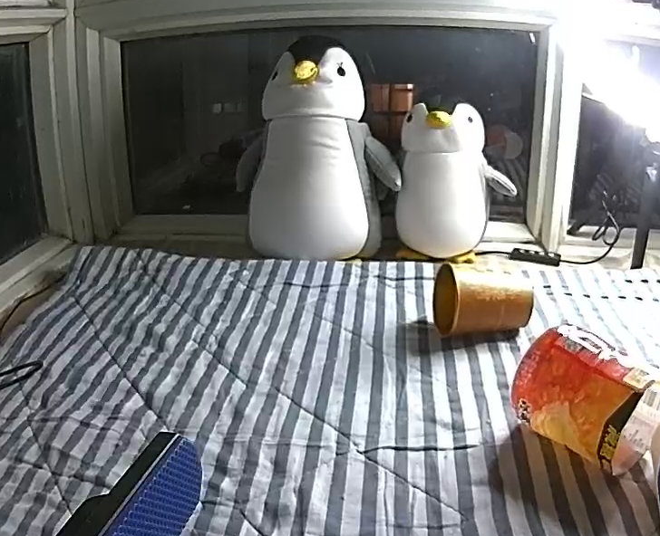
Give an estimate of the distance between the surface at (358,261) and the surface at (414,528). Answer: roughly 46.3 cm
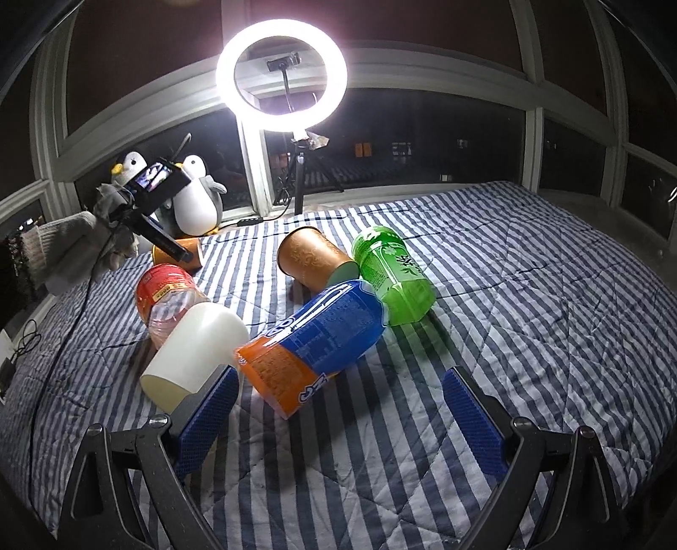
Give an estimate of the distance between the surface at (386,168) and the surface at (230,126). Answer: roughly 45.0 cm
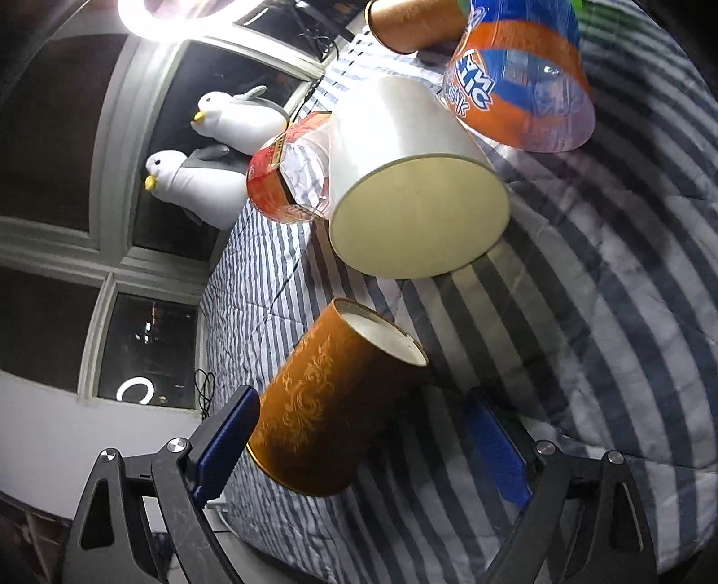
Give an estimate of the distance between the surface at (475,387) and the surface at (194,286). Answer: roughly 93.4 cm
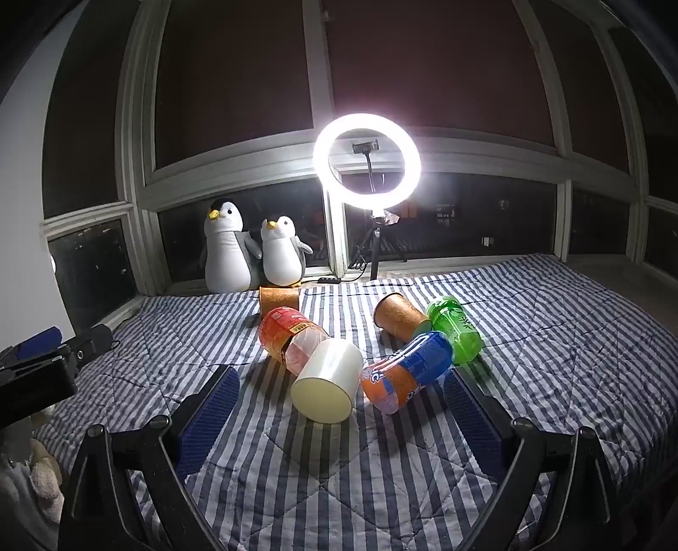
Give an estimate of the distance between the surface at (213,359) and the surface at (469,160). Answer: roughly 86.5 cm
